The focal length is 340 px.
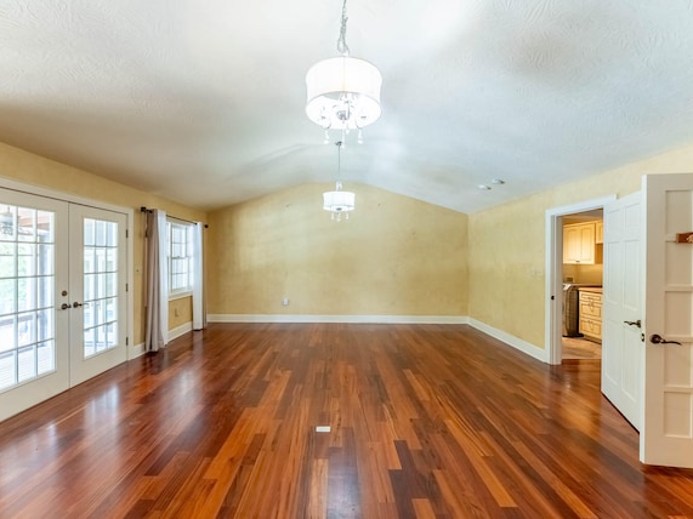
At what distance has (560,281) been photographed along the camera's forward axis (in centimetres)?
477

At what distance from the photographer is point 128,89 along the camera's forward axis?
2417 millimetres

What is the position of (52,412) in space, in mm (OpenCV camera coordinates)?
(-2751, 1438, 3144)

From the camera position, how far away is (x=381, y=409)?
3272mm

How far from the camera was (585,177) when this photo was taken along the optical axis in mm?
4096

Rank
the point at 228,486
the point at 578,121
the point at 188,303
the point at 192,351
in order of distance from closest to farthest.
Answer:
1. the point at 228,486
2. the point at 578,121
3. the point at 192,351
4. the point at 188,303

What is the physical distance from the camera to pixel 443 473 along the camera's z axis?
90.3 inches

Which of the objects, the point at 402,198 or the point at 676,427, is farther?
the point at 402,198

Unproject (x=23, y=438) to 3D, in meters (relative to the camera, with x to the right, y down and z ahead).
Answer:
(-2.59, 1.44, 2.69)

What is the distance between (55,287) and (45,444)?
5.40ft

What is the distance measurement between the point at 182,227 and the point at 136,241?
1663 mm

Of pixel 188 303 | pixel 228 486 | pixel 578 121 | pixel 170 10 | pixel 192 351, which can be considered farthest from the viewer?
pixel 188 303

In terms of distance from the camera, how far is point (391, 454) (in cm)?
252

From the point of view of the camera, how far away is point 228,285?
772 centimetres

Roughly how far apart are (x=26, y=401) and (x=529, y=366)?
5.68m

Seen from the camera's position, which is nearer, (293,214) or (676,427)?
(676,427)

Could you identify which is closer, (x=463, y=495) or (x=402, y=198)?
(x=463, y=495)

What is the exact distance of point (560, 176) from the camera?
13.9 ft

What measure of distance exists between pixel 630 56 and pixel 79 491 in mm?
4170

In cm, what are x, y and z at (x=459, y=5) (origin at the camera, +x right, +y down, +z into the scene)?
(60, -136, 185)

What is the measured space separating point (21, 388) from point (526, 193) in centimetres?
653

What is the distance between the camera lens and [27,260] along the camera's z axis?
10.6 ft

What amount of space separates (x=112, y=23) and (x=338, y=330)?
19.2 feet
